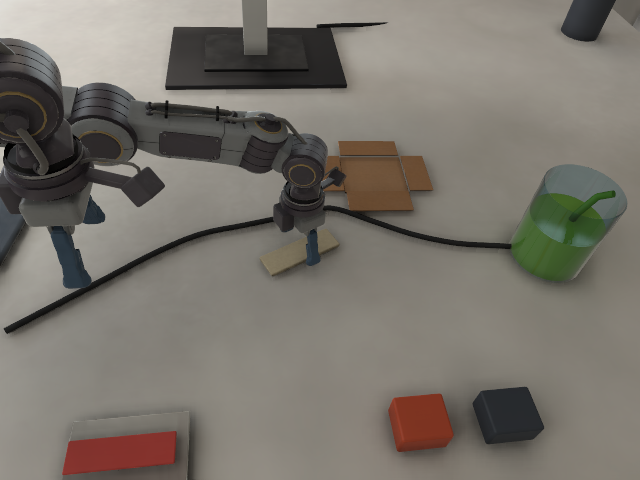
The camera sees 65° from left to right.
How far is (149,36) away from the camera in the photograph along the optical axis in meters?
1.353

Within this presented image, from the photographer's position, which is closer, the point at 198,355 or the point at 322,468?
the point at 322,468

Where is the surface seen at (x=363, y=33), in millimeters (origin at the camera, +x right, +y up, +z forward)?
(126, 600, 1447)

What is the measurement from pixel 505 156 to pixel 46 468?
1.011 meters

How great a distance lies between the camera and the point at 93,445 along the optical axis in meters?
0.613

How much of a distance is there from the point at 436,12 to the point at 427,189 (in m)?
0.855

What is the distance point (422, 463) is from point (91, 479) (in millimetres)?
416

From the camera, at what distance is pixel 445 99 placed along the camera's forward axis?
1.242m

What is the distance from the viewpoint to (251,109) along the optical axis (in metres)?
1.159

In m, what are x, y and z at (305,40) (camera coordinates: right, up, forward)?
(-0.040, 0.549, 1.371)

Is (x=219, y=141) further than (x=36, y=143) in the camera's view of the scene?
Yes

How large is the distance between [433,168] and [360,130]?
19.2cm

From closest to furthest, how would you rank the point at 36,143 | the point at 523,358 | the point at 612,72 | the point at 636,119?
the point at 36,143
the point at 523,358
the point at 636,119
the point at 612,72

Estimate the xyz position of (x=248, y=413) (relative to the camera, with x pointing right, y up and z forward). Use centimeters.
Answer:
(-9.8, -23.8, 68.4)

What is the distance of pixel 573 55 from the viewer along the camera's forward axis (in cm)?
144.2

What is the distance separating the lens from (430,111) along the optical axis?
1203 mm

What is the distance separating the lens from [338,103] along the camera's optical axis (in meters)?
1.199

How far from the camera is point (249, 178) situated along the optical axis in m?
1.001

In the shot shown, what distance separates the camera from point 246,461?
25.30 inches

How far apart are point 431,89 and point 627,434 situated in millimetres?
882

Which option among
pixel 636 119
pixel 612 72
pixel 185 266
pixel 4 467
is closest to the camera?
pixel 4 467

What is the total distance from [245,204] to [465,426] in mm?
541

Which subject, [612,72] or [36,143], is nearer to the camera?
[36,143]
